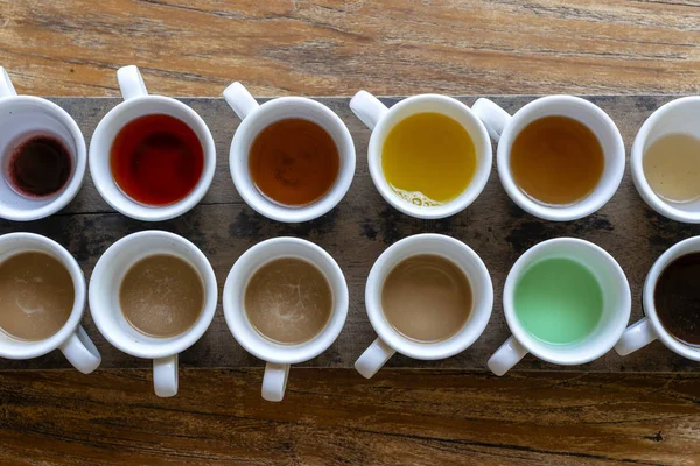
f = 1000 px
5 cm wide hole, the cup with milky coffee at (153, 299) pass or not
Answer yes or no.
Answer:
No.
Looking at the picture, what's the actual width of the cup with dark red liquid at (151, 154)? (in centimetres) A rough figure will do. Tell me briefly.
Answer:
That'd be about 7 cm.
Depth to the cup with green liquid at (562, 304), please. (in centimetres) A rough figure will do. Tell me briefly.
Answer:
Around 52 cm.
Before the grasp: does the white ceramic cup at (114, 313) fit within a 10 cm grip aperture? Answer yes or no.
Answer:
Yes.
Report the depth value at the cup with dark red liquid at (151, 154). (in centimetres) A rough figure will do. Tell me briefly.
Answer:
Its depth is about 53 cm.
